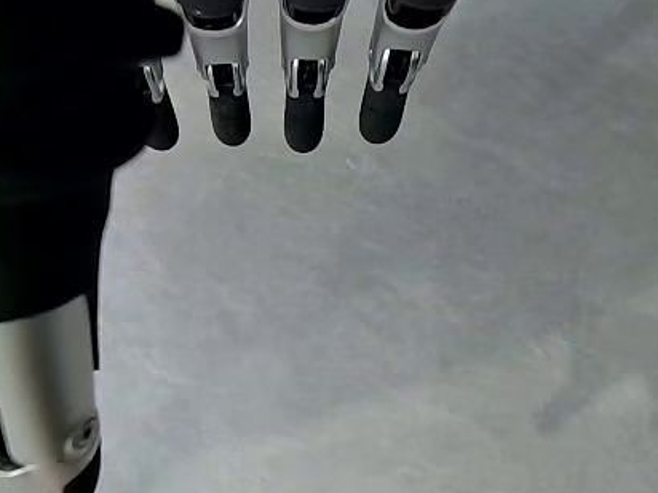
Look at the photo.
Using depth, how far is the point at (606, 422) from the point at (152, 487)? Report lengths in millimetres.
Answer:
393mm.
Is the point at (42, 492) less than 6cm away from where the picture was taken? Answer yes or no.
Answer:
No.
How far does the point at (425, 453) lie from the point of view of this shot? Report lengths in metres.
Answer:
0.404m.
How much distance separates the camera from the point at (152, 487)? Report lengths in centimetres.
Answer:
33.5cm.
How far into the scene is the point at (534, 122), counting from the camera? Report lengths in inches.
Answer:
22.2in.
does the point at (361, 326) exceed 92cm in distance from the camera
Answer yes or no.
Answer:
No.
